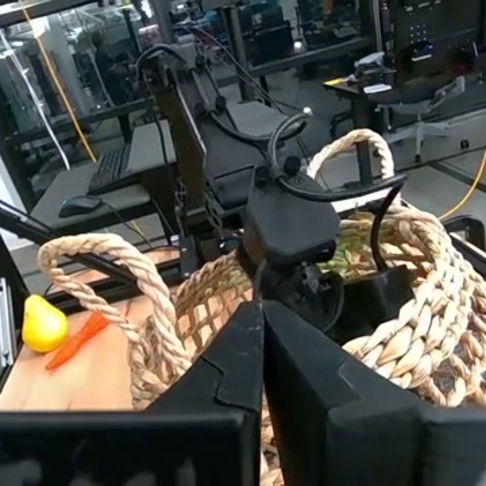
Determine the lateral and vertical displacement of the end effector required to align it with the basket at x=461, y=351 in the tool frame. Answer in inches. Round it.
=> Move the gripper 5 inches right and 4 inches down.
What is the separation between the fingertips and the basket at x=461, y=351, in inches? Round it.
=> Around 8 inches to the basket at x=461, y=351.
